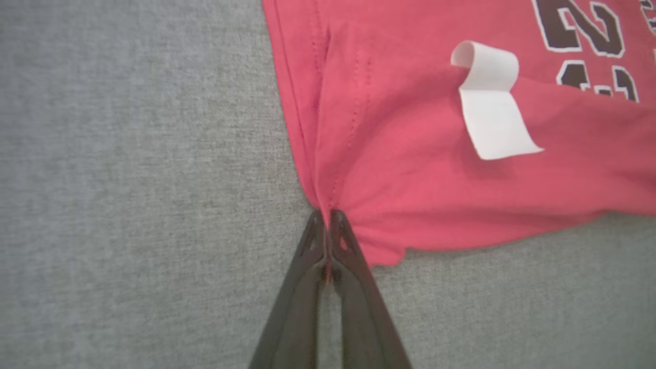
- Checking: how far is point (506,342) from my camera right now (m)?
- 0.117 m
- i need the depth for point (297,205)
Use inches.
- 3.8 in
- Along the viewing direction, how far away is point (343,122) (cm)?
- 9.2 cm
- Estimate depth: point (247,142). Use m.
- 0.093 m
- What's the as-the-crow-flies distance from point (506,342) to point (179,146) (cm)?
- 16.8 cm
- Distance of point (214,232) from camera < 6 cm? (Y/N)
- N
